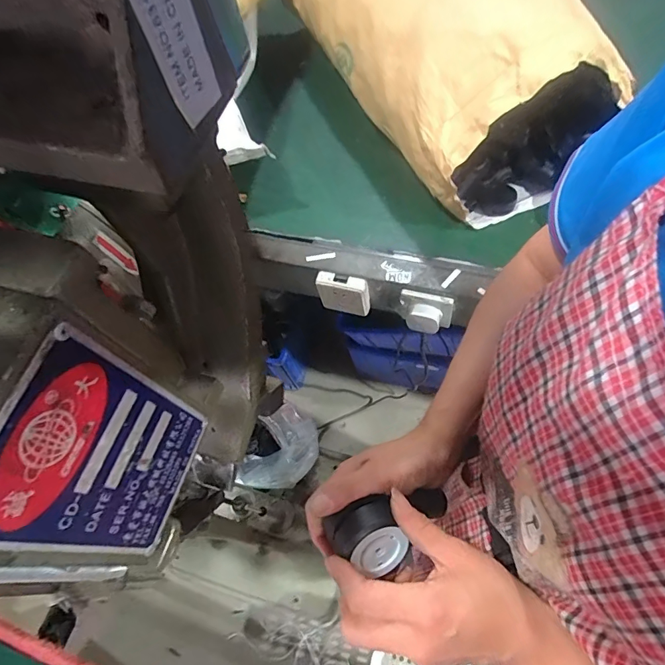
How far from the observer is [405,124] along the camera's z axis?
2.335ft

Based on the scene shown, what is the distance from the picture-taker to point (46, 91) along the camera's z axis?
163mm

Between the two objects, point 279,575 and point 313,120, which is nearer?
point 313,120

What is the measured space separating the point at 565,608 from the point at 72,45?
0.370 m

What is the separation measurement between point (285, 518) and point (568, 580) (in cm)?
34.1

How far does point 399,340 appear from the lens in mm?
1114

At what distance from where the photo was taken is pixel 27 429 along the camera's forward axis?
0.143 metres

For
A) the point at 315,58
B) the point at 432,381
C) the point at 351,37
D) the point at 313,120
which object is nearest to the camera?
the point at 351,37

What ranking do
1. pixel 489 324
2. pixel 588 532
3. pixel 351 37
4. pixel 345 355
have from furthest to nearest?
pixel 345 355 → pixel 351 37 → pixel 489 324 → pixel 588 532

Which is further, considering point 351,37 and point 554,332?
point 351,37

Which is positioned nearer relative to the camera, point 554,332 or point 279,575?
point 554,332

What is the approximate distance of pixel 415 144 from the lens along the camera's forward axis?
2.330 feet

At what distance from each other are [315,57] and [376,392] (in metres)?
0.943

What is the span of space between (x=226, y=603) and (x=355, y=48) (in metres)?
1.378

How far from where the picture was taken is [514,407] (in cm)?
26.8

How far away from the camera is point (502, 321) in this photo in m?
0.397

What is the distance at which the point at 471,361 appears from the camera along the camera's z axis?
385 millimetres

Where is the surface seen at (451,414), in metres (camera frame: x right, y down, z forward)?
(0.100, 0.069, 0.357)

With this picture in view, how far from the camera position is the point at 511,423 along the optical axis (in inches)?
10.73

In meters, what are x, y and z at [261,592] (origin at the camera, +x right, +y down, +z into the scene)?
(-0.185, 0.690, 1.138)

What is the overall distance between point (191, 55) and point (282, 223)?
0.671 meters

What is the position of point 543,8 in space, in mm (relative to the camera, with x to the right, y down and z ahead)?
(301, -459, 627)

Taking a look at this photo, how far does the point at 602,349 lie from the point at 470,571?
173 mm
